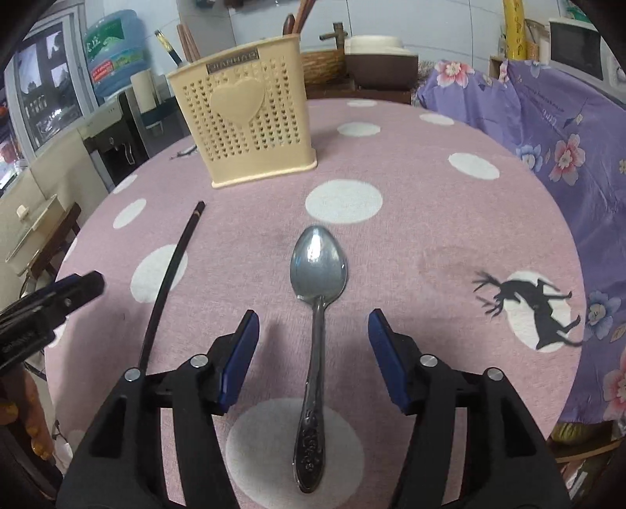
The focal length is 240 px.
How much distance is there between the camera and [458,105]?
0.516 metres

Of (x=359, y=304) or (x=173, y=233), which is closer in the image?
(x=359, y=304)

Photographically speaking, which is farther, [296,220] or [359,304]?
[296,220]

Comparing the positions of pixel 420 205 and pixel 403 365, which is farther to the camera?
pixel 420 205

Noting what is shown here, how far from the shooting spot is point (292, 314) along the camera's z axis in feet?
0.476

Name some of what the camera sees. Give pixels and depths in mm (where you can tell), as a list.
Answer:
- metal spoon (319,313): 139 mm
- pink polka-dot tablecloth (430,235): 173 mm
- purple floral cloth (567,137)

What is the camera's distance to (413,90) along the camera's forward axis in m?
0.583

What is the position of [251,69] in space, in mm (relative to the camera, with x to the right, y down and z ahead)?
(-59, -173, 174)

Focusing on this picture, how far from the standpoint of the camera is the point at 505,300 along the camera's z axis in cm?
12.3

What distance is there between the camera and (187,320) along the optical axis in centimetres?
15.1

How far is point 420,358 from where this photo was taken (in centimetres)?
7.6

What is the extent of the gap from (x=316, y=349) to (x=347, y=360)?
0.060 ft

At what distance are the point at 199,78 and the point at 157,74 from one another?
37.90 inches

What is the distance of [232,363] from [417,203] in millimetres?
194

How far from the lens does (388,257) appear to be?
6.50 inches

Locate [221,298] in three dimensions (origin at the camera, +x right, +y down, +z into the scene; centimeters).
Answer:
(-6.6, 3.3, 16.1)

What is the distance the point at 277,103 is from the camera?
20.6 cm

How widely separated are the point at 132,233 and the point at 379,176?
0.310 m
